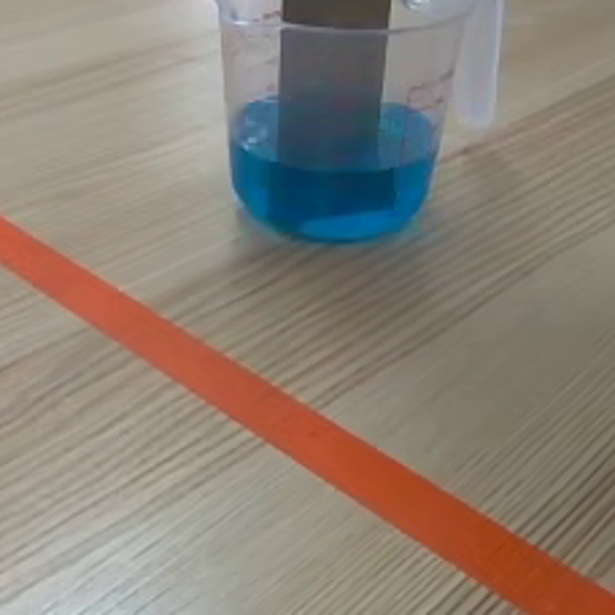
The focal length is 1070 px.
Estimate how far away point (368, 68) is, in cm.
34.8
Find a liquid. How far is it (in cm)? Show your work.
Pixel: (357, 182)
Opposite edges: (232, 169), (429, 174)
Size in the image = √((429 - 232)² + (174 - 169)²) = 197 px
Real size ≈ 7.1 cm
Distance = focal length × real size / size in the image = 1070 × 7.1 / 197 = 38.6 cm
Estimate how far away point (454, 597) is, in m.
0.246
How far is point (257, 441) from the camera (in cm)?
29.4
